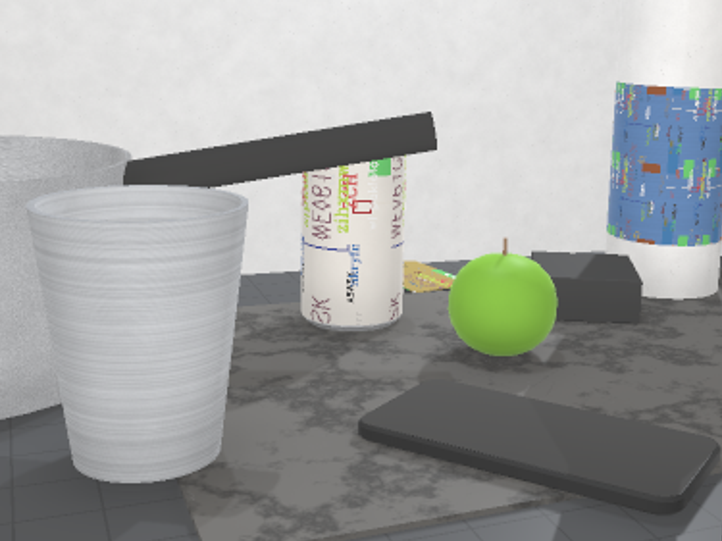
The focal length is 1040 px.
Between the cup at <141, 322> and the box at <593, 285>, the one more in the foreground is the cup.
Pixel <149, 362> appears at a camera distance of 44 cm.
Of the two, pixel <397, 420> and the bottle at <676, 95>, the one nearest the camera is pixel <397, 420>.
